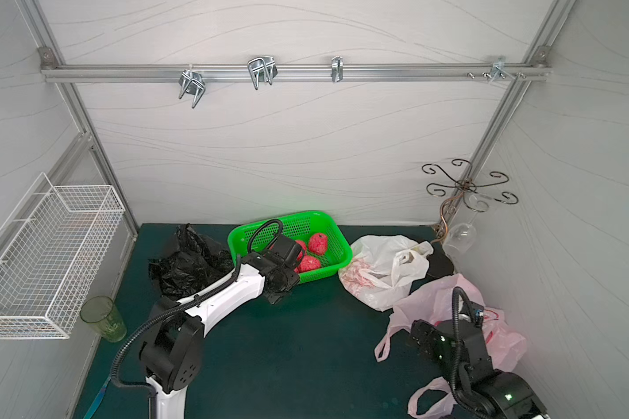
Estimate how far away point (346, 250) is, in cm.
107.5
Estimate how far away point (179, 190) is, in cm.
113.3
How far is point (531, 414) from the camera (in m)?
0.472
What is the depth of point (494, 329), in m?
0.871
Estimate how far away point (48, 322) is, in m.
0.560
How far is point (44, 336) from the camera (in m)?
0.604
